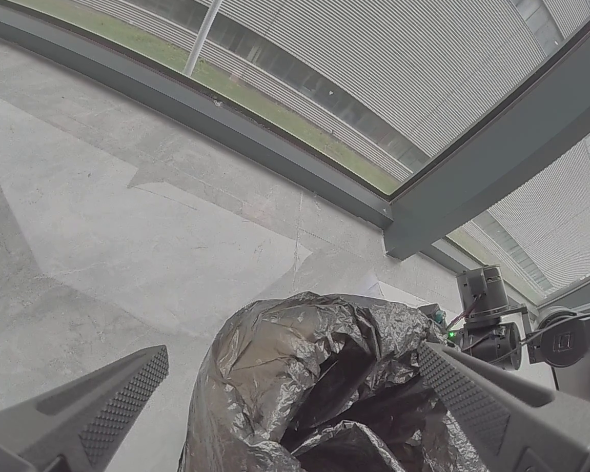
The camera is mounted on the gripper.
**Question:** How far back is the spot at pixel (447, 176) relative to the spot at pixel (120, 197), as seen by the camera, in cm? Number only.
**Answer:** 20.4

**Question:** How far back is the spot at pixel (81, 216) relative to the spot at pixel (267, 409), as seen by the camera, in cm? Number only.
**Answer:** 19.2

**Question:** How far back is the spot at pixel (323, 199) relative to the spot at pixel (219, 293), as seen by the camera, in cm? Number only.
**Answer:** 24.4

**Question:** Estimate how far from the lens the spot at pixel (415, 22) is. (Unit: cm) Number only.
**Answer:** 37.0

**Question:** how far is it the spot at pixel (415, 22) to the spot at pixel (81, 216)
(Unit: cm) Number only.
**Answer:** 63.7

